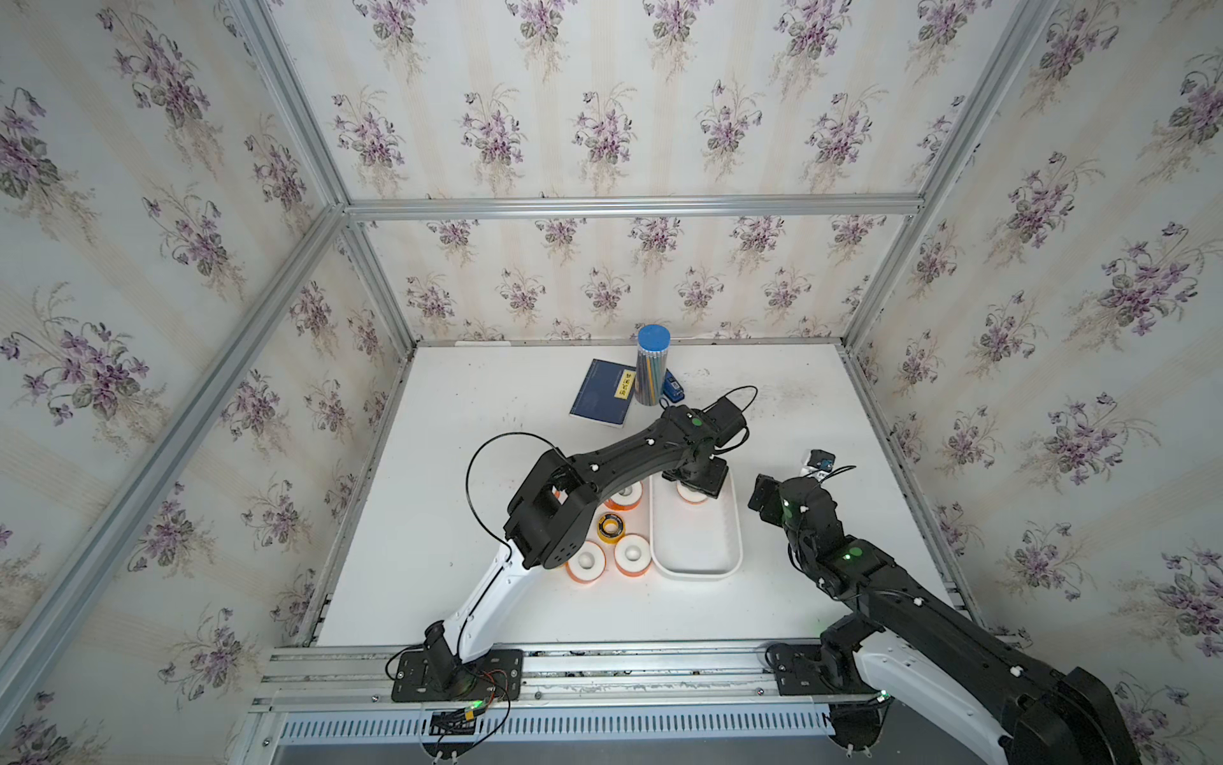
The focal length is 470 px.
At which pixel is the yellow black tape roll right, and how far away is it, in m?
(611, 528), 0.899 m
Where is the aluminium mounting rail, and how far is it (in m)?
(679, 677), 0.755 m
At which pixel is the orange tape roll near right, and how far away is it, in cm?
(632, 551), 87.5 cm
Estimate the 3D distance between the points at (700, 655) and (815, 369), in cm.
74.5
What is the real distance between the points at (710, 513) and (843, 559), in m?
0.33
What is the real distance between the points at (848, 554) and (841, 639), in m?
0.14
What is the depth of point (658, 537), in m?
0.90
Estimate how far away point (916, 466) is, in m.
1.04
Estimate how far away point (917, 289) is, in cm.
103.6
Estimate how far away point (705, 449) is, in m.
0.69
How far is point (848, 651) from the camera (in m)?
0.64
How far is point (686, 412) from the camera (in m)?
0.70
